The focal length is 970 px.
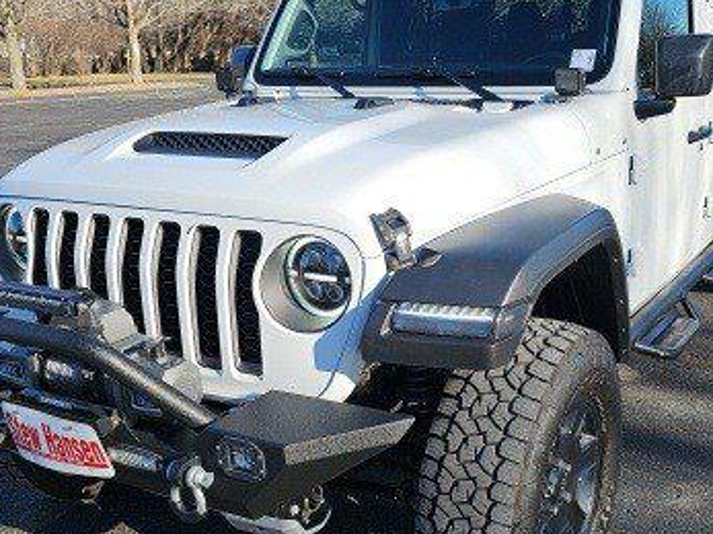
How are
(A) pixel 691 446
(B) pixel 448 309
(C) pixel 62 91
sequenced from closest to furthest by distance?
(B) pixel 448 309
(A) pixel 691 446
(C) pixel 62 91

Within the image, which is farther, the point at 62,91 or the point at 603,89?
the point at 62,91

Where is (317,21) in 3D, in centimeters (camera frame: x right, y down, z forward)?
(-17, -108, 436)

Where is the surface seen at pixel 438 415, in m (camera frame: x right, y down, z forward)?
(0.21, 0.39, 2.48)

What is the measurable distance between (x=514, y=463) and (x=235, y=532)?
57.8 inches

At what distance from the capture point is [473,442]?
242cm

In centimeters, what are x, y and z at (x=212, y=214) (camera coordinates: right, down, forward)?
(-38, -14, 260)

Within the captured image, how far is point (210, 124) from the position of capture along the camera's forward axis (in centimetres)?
323

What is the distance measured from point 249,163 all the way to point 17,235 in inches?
32.7

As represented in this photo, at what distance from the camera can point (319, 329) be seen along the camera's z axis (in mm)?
2481

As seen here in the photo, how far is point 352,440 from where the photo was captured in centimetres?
225

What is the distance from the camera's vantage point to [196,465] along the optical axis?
2352 millimetres

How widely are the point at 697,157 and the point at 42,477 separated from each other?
307 cm

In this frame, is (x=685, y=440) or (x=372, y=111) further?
(x=685, y=440)

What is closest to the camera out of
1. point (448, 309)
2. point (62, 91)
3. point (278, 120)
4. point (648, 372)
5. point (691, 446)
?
point (448, 309)

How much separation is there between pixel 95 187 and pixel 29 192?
0.29m

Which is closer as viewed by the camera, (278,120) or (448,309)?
(448,309)

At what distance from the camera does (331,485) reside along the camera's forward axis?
275 cm

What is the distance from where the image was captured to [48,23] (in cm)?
4463

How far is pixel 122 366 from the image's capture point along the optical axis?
237cm

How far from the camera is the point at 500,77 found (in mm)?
3670

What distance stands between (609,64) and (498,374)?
161 centimetres

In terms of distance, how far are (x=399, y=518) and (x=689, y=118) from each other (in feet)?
7.09
